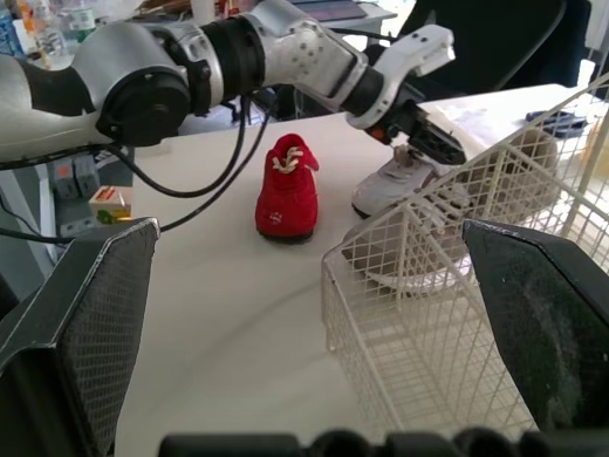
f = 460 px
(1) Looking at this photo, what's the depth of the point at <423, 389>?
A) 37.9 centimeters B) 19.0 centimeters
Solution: A) 37.9 centimeters
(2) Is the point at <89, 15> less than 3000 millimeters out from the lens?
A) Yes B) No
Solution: A) Yes
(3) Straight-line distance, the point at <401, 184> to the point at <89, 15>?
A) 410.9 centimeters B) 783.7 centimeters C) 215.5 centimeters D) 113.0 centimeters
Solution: D) 113.0 centimeters
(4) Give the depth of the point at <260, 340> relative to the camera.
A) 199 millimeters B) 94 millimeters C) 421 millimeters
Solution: C) 421 millimeters
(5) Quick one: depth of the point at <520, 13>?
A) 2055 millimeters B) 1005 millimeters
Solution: B) 1005 millimeters
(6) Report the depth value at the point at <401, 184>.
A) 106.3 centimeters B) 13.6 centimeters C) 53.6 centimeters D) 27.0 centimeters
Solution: C) 53.6 centimeters
